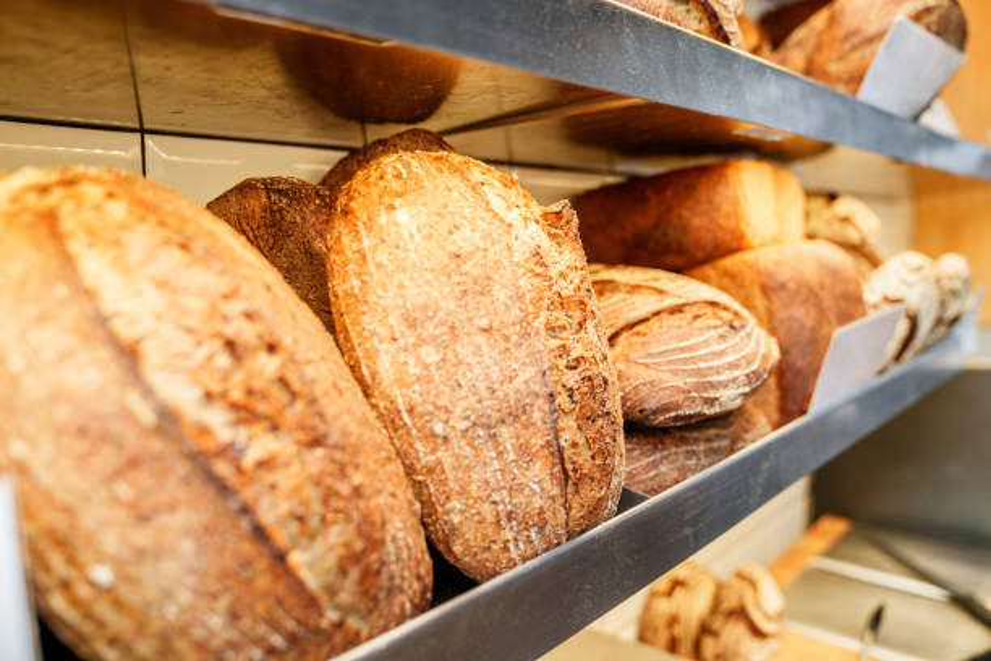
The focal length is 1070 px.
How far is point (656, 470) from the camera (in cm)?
91.8
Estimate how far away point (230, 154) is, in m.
0.914
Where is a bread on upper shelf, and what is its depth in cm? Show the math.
Pixel: (476, 352)
Endpoints: (405, 151), (551, 546)
Size in pixels = sqrt((551 - 405)^2 + (546 - 151)^2) = 421 px
True size: about 27.0 cm
Distance from the camera = focal length * true size / size in pixels = 1070 * 27.0 / 421 = 68.6 cm
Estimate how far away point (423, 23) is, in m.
0.596
